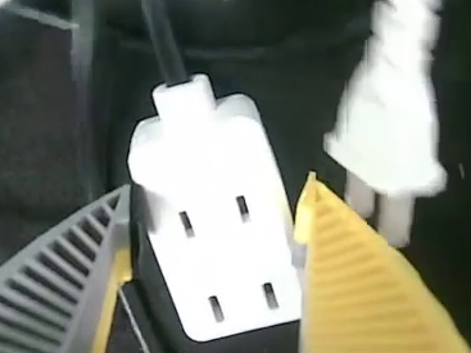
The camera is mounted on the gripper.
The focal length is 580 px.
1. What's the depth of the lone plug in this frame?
Relative to the camera, the lone plug sits at a depth of 112 mm.
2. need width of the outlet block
The outlet block is approximately 29 mm in width.
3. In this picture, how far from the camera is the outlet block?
In this image, the depth of the outlet block is roughly 124 mm.
